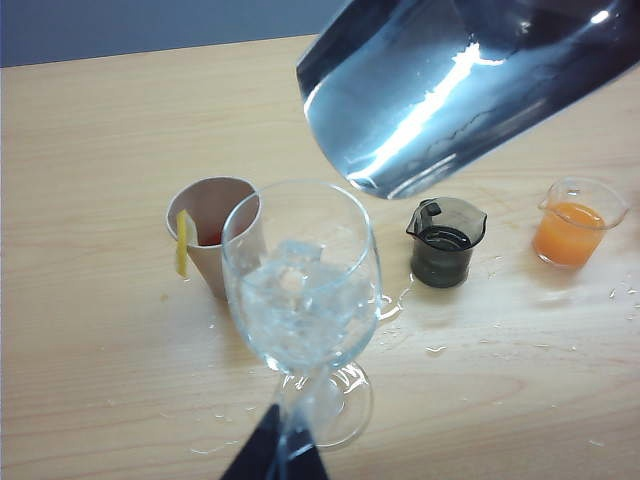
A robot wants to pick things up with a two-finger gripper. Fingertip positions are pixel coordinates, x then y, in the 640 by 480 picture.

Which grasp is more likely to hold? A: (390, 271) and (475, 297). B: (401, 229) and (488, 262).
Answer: B

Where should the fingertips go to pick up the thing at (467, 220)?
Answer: [[396, 236], [489, 256]]

